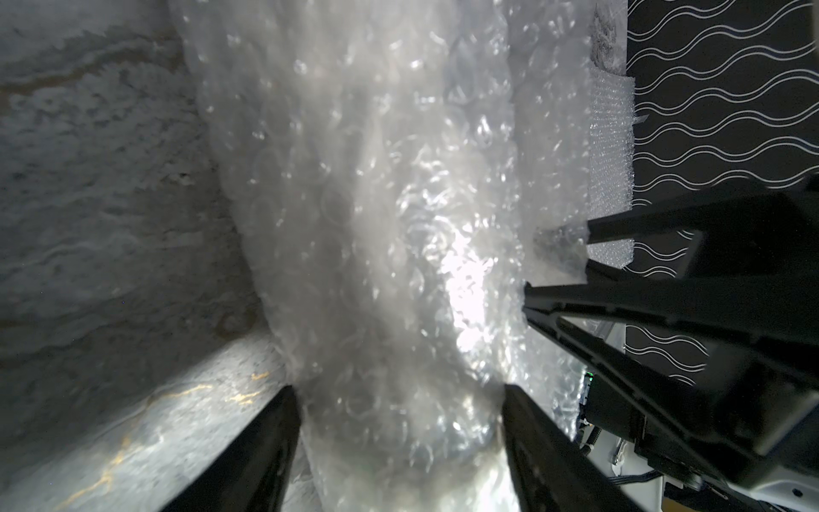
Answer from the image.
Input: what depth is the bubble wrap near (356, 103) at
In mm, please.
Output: 64 mm, roughly.
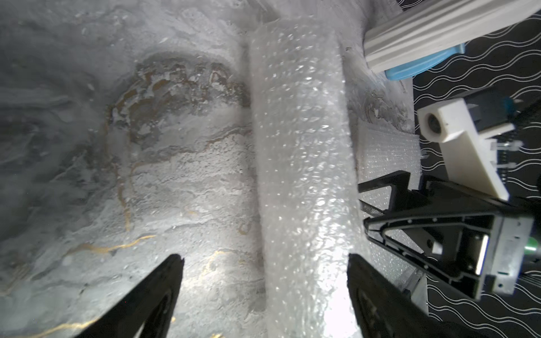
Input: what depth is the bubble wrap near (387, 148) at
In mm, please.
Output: 430 mm, roughly.
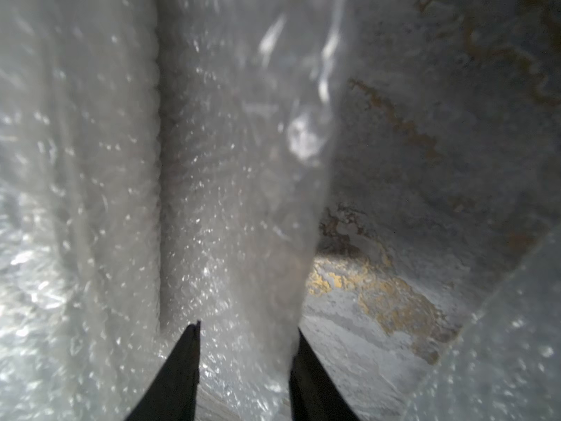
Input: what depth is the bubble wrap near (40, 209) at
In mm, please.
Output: 61 mm, roughly.
